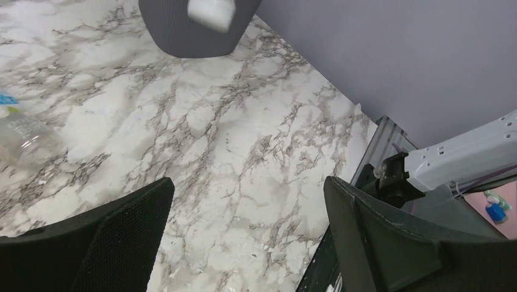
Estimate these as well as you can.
Query: What's the lateral misalignment of the blue label located at (13, 101) relative to the jaws?
A: 31.9 cm right B: 31.9 cm left
Result: B
Query: How far does the TCP still need to travel forward to reach the level of the blue label located at (13, 101)?
A: 37.5 cm B: 5.0 cm C: 19.2 cm D: 9.8 cm
Result: C
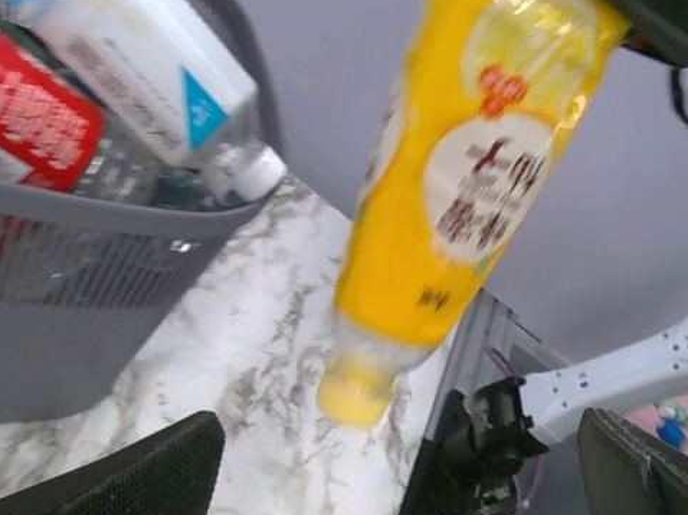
Query: What's the lateral misalignment of the yellow bottle located at (505, 59) relative to the jaws?
A: 3.2 cm right B: 3.2 cm left
Result: A
Query: How far does the TCP still need to travel forward to reach the level of the yellow bottle located at (505, 59)?
A: 50.6 cm B: 10.7 cm C: 23.2 cm
Result: B
